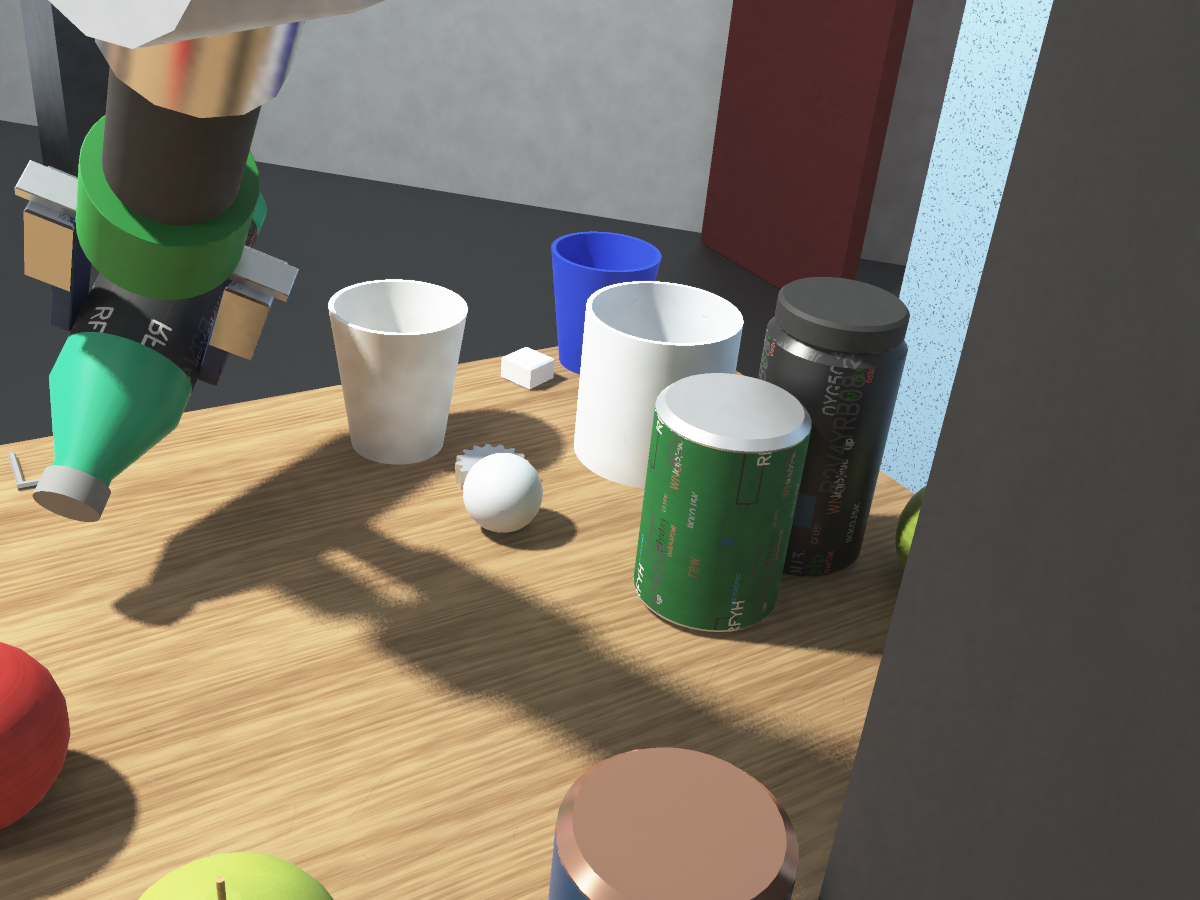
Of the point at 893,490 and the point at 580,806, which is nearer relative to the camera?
the point at 580,806

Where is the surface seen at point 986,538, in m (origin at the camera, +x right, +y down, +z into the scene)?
(0.069, 0.016, 0.218)

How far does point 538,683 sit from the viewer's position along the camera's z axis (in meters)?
0.55

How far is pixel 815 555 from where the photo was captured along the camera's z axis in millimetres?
632

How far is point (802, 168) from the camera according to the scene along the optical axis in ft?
9.08

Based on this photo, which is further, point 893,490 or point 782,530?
point 893,490

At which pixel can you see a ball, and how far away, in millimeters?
[502, 492], 630 millimeters

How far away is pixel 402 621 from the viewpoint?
1.913ft

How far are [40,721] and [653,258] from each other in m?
0.51

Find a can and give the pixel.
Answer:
(719,500)

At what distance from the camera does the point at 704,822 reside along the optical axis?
327mm

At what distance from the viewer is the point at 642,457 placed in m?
0.70

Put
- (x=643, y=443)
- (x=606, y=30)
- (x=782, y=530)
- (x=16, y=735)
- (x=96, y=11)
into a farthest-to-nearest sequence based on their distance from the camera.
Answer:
(x=606, y=30), (x=643, y=443), (x=782, y=530), (x=16, y=735), (x=96, y=11)

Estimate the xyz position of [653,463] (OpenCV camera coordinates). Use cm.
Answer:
(2.5, 0.6, 57.4)

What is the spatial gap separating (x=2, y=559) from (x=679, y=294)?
401 mm

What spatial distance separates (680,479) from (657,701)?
10.1 centimetres

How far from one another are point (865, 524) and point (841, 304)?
0.12 meters

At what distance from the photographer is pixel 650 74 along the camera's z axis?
10.048 ft

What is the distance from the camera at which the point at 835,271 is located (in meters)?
2.74
